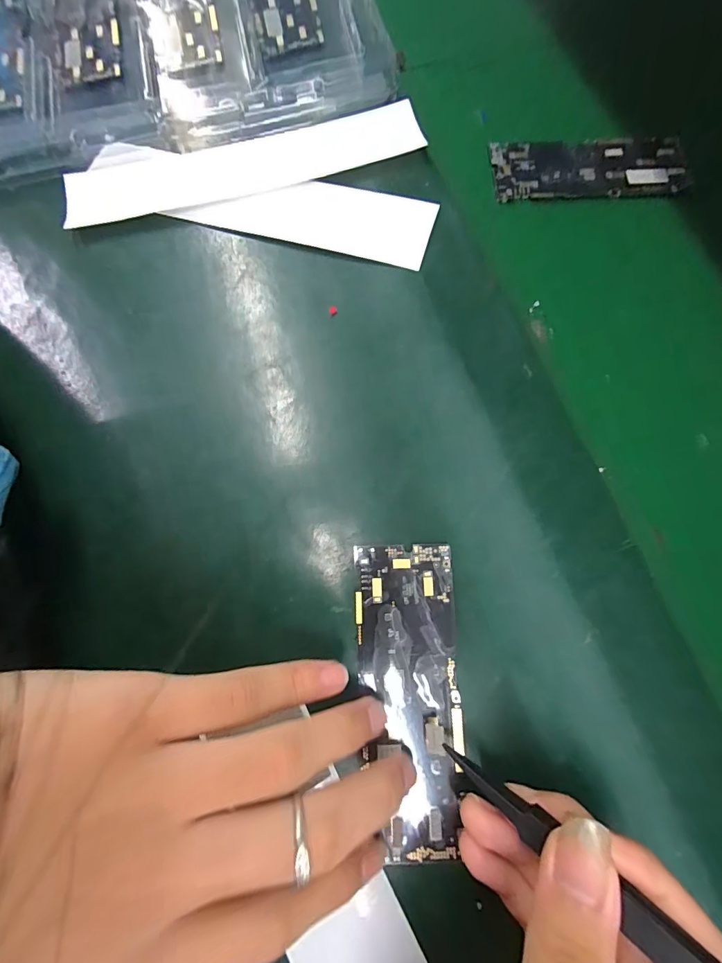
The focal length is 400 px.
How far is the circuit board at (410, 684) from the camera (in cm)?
17.2
